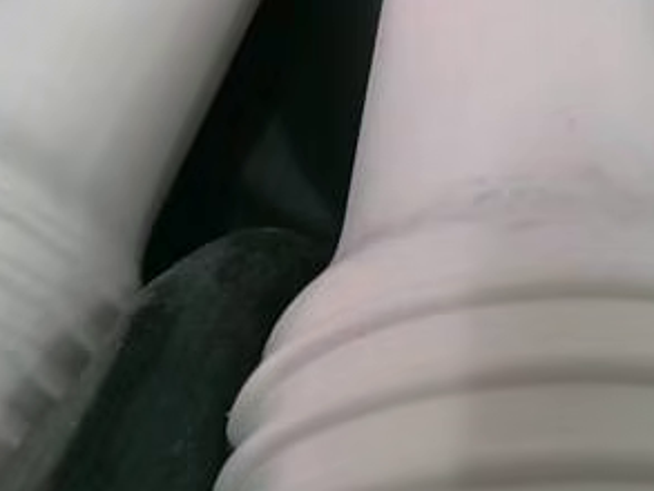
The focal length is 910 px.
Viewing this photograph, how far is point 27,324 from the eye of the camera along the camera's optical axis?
7.5 centimetres

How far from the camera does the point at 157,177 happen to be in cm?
9.7

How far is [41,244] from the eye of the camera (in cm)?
7.7

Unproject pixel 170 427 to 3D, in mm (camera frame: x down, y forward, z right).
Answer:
(12, 63, -10)

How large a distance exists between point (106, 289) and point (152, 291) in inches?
0.41

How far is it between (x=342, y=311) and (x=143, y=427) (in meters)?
0.01

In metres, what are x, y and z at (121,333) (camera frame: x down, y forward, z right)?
(0.006, 0.069, -0.015)

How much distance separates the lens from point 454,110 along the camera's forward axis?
7.5 cm

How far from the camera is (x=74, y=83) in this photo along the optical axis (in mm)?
89

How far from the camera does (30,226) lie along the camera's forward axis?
0.08 m

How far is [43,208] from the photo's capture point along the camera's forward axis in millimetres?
79

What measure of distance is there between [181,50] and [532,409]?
64 mm

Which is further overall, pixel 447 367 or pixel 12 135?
pixel 12 135

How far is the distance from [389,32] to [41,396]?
0.157ft

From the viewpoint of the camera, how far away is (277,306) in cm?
7.1

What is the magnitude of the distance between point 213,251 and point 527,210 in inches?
1.07

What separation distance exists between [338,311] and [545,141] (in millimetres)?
22

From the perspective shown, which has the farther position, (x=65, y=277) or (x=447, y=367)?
(x=65, y=277)

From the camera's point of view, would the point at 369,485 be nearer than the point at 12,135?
Yes

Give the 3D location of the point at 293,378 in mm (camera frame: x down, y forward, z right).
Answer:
(9, 60, -2)

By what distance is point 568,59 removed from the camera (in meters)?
0.07
